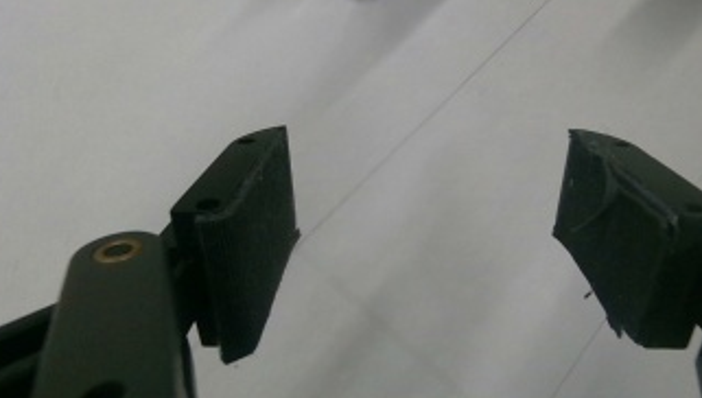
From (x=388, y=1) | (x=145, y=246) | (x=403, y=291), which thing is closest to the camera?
(x=145, y=246)

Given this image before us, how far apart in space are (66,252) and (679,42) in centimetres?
25.1

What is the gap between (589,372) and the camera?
0.448 feet

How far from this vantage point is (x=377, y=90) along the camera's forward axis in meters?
0.196

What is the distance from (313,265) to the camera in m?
0.165

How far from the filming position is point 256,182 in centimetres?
9.3

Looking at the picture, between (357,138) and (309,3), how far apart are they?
78 millimetres

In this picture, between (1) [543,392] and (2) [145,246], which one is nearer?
(2) [145,246]

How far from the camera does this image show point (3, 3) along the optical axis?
0.804 ft

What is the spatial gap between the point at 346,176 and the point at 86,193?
0.325 feet

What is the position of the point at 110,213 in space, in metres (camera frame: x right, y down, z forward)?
(-0.088, 0.005, 0.184)

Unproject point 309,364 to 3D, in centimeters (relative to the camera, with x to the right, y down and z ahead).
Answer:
(-1.3, 5.2, 15.0)

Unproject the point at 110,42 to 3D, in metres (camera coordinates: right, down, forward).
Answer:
(-0.107, -0.070, 0.225)

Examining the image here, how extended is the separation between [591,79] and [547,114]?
26 millimetres

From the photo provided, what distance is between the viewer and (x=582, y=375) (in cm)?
13.7

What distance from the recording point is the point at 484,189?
16.8 centimetres

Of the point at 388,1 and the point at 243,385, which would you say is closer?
the point at 243,385

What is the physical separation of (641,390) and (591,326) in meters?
0.022

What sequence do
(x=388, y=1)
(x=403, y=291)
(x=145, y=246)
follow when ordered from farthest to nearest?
(x=388, y=1)
(x=403, y=291)
(x=145, y=246)

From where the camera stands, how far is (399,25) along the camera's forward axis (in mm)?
210

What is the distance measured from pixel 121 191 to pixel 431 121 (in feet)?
0.399

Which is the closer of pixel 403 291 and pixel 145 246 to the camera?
pixel 145 246

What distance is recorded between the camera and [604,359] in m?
0.137
